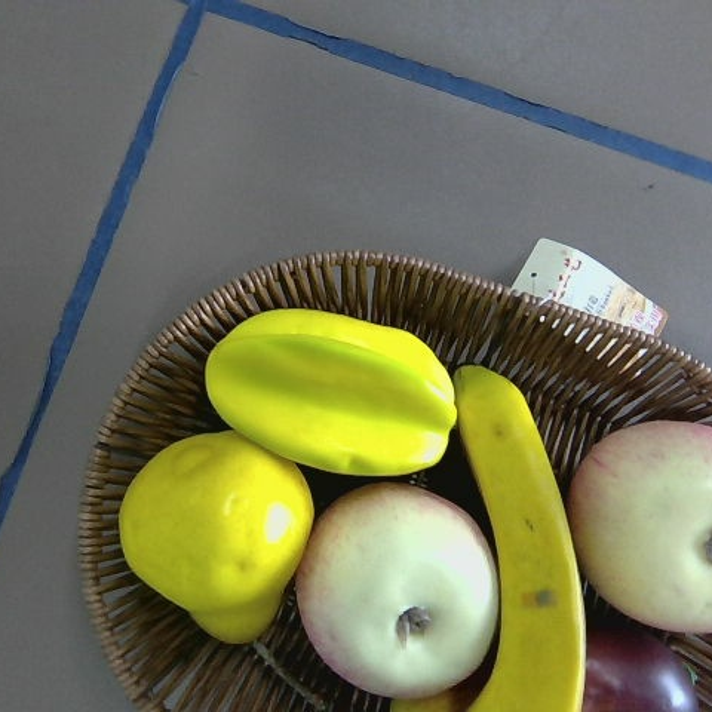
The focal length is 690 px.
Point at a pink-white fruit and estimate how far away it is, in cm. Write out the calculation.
Pixel: (678, 511)
Edges: (677, 422), (677, 631)
Apparent span = 631 − 422 = 209 px
Actual span ≈ 7.9 cm
Depth = focal length × actual span / apparent span = 690 × 7.9 / 209 = 26.1 cm
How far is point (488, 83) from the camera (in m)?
0.340
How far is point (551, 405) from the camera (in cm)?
32.0
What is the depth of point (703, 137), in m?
0.337
